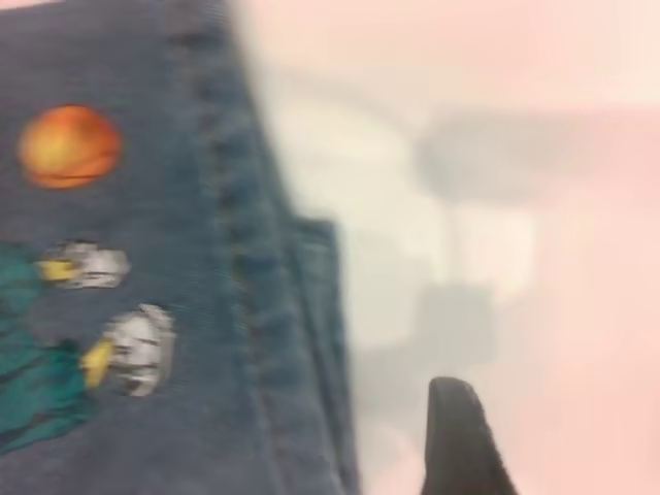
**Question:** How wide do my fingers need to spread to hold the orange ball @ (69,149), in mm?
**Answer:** 34 millimetres

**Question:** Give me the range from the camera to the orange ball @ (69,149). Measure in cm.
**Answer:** 22.3 centimetres

